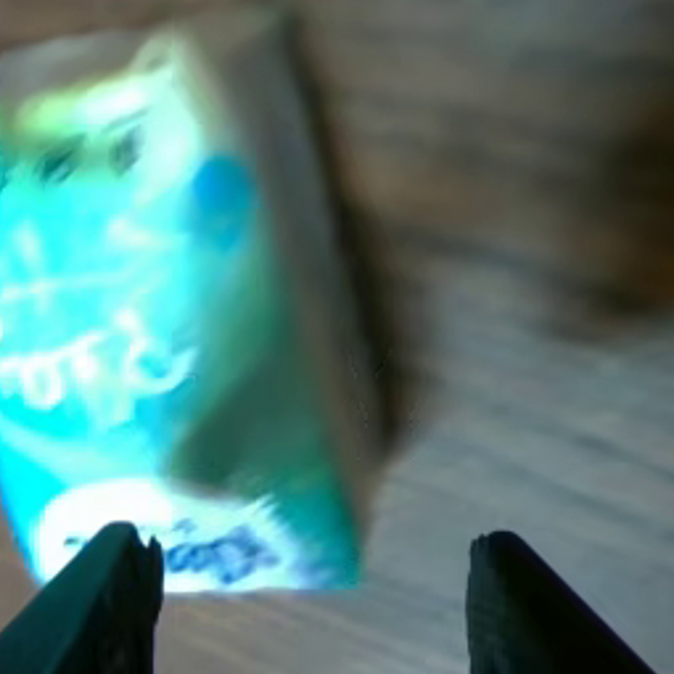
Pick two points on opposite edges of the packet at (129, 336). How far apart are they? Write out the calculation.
Physical size ≈ 7.1 cm
Edges: (55, 43), (194, 589)
Size in the image = √((194 − 55)² + (589 − 43)²) = 563 px
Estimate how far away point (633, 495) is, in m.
0.12
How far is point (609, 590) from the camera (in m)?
0.12
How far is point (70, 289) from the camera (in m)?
0.10
